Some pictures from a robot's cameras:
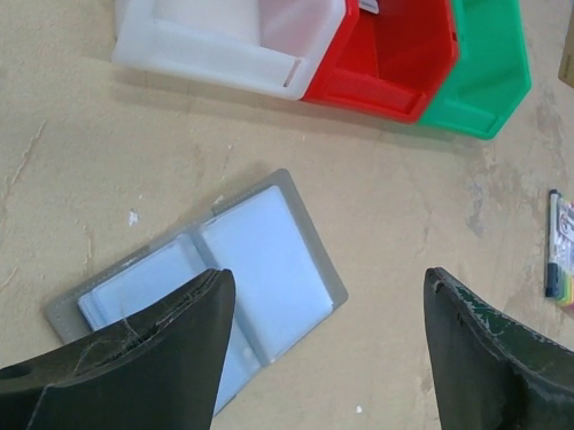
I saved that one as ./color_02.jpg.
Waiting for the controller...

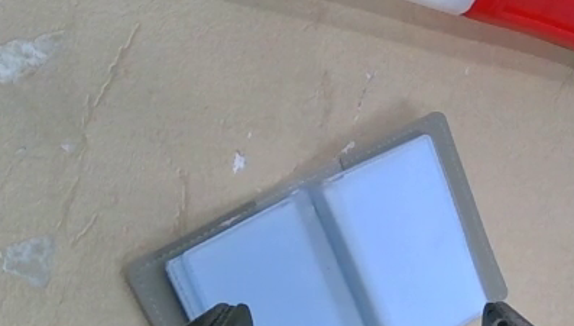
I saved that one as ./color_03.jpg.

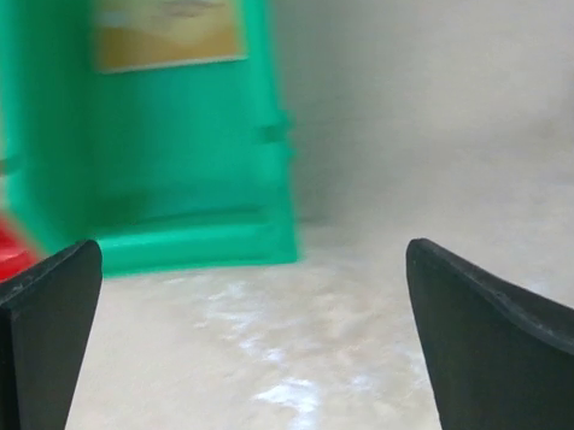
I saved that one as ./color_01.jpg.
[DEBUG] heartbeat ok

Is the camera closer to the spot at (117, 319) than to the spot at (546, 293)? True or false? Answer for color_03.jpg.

true

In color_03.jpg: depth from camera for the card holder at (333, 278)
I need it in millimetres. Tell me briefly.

Maybe 271 mm.

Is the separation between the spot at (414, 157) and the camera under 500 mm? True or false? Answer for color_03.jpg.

true

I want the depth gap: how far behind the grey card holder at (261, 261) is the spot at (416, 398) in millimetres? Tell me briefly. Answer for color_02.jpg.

87 mm.

